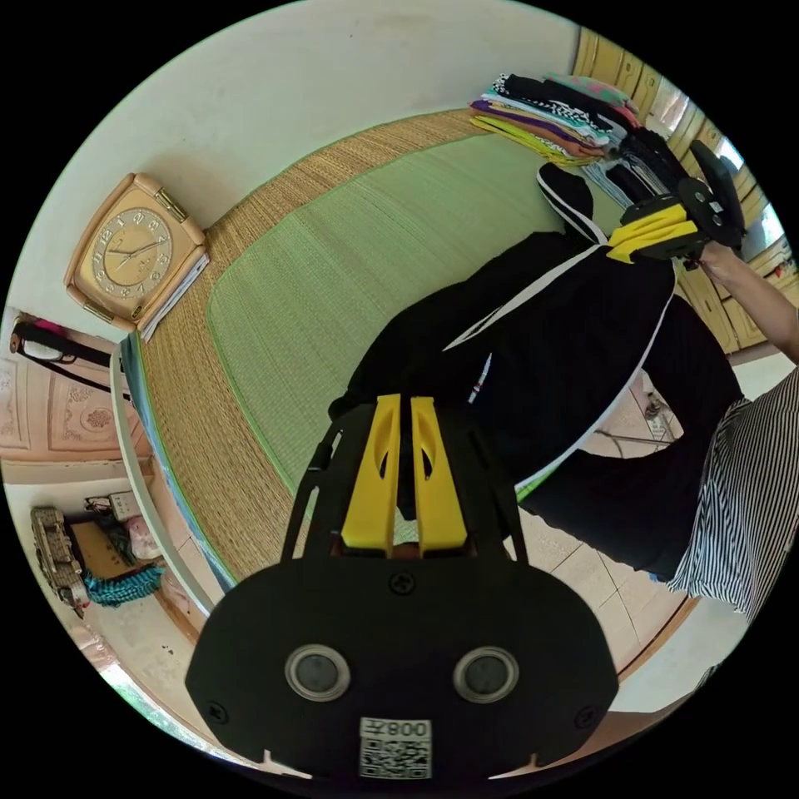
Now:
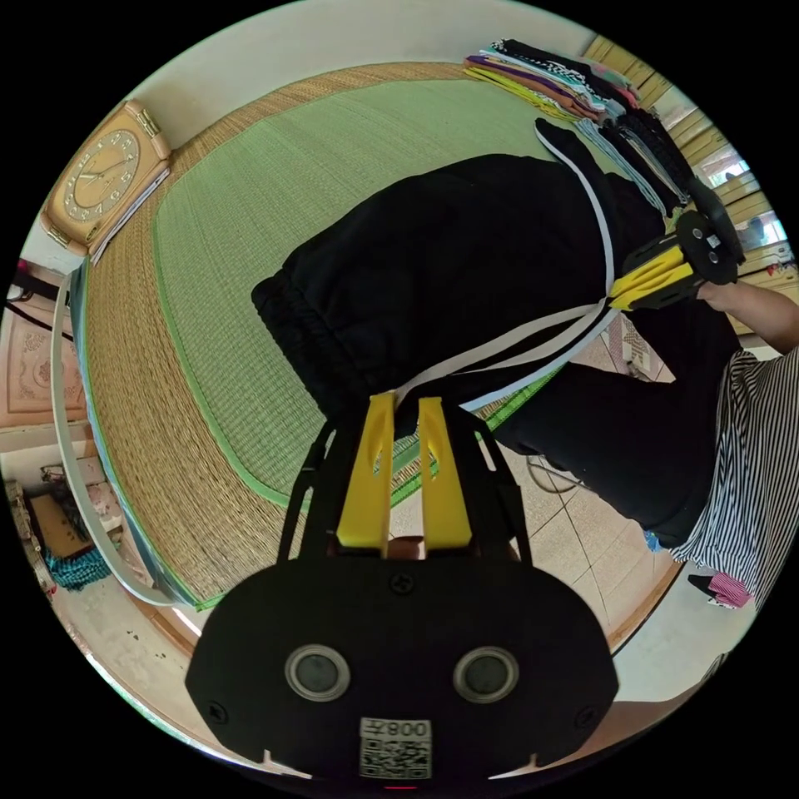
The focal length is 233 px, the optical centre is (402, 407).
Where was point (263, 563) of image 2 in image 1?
hidden
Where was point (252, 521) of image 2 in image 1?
hidden
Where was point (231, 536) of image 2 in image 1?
hidden
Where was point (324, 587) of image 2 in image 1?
on the gripper
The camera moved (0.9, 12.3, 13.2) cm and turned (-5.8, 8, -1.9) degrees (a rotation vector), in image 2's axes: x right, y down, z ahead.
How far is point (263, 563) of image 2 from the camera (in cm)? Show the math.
Same point in image 1: hidden, so can't triangulate
Depth by eye ~ 24.0 cm
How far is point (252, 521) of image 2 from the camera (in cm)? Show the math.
Same point in image 1: hidden, so can't triangulate
Depth by eye ~ 23.9 cm
